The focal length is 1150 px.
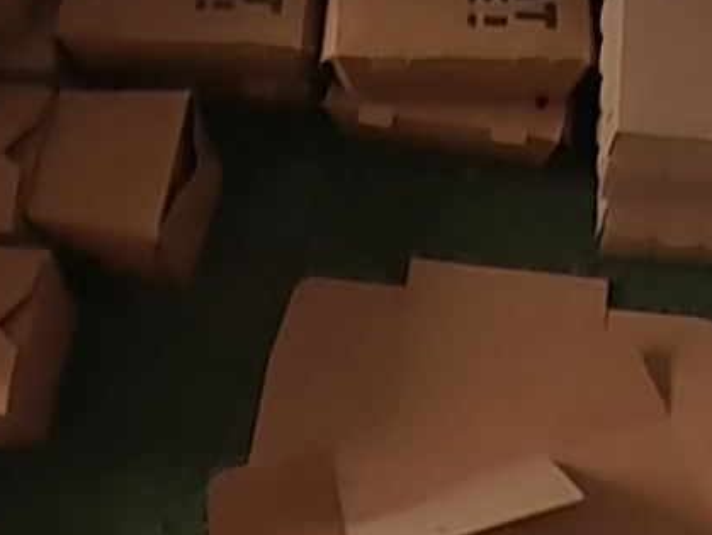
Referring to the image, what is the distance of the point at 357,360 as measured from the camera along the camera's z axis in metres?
0.68

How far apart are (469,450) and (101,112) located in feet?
0.94

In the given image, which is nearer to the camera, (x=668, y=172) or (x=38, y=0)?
(x=668, y=172)

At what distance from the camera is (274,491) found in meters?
0.62

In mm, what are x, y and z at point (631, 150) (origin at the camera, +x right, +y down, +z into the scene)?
(137, -58, 571)

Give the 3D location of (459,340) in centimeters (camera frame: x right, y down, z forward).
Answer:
(6.2, 4.4, 68.9)

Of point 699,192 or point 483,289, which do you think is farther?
point 483,289

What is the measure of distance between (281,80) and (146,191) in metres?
0.11

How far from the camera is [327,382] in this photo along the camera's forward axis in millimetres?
668

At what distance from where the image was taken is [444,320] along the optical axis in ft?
2.29

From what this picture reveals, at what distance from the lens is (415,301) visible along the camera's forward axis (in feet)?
2.31

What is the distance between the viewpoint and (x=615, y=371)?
26.35 inches

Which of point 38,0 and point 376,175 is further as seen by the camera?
point 376,175

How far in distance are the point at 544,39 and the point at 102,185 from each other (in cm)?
26.4

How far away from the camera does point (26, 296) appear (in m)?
0.62

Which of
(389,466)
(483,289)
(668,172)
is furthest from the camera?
(483,289)

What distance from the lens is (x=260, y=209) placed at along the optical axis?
2.373 ft

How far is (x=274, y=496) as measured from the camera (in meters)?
0.62

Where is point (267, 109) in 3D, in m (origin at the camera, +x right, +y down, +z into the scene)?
(-0.057, -0.103, 0.750)

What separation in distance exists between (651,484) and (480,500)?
0.10 m

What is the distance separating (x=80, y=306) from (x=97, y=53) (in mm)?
150

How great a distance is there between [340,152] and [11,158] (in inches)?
8.04

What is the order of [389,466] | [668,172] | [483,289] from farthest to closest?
[483,289] → [389,466] → [668,172]
